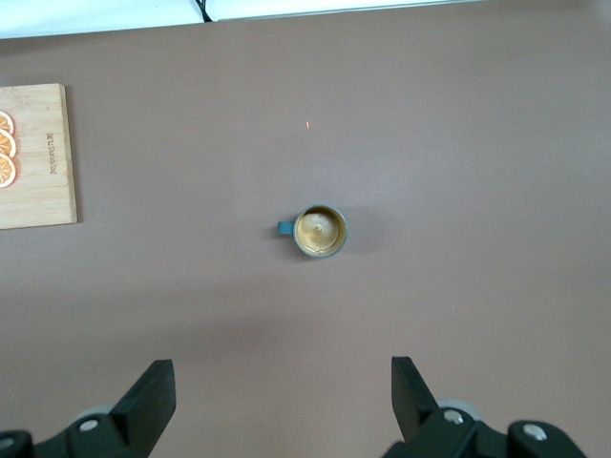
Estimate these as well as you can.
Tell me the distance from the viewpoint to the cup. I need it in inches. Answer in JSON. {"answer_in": 25.1}
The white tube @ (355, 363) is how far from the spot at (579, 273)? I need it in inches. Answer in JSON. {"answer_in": null}
